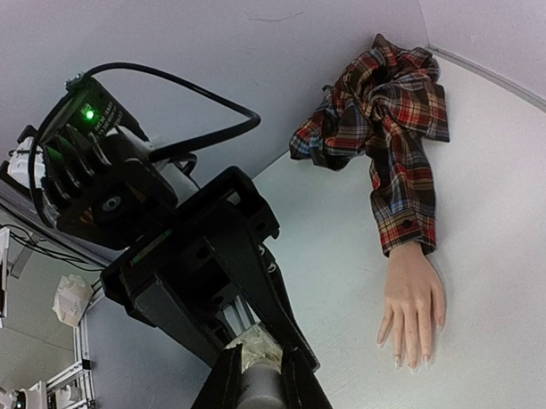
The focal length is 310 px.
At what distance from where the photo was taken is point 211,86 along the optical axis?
56.6cm

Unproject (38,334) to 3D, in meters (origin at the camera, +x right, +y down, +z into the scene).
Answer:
(-1.332, 0.749, 1.291)

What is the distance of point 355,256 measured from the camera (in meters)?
0.50

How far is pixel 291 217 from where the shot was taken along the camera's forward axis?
1.992 ft

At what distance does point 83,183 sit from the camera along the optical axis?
7.6 centimetres

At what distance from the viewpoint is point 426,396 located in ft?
1.08

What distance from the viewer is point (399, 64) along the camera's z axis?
620 millimetres

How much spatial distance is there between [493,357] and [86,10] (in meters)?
0.82

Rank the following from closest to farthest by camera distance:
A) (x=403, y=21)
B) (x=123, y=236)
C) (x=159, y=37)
(x=123, y=236)
(x=159, y=37)
(x=403, y=21)

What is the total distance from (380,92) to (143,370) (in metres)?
0.76

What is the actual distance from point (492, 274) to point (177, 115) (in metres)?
0.62

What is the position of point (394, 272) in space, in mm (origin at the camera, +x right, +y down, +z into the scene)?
(178, 98, 418)

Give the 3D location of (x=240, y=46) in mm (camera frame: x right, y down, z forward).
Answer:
(-61, -304, 537)

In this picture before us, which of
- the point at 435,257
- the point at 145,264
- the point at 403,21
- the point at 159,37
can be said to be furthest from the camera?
the point at 403,21

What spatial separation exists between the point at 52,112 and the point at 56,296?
0.86 m

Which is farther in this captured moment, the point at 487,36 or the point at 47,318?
the point at 47,318

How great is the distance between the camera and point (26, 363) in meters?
1.38

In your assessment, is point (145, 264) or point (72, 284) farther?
point (72, 284)

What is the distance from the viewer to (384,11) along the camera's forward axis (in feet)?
1.94

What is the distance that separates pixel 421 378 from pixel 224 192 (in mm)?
388

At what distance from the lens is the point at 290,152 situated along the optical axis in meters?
0.66

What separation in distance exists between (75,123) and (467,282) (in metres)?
0.49

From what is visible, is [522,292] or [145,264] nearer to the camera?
[145,264]
